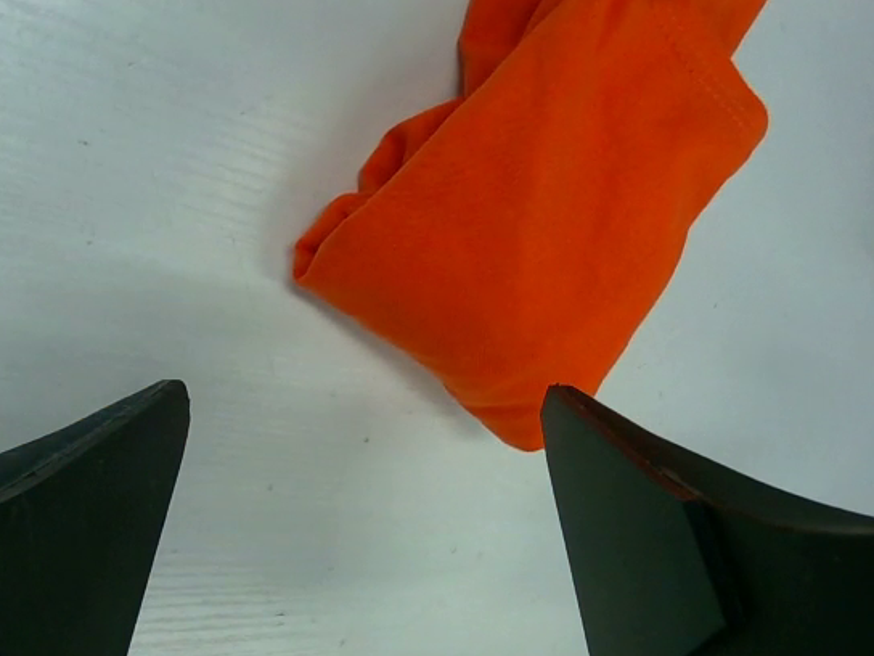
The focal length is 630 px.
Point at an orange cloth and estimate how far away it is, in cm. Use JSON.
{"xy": [508, 238], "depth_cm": 18.7}
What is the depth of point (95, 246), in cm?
17.2
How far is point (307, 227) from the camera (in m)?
0.203
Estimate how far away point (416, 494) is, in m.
0.255
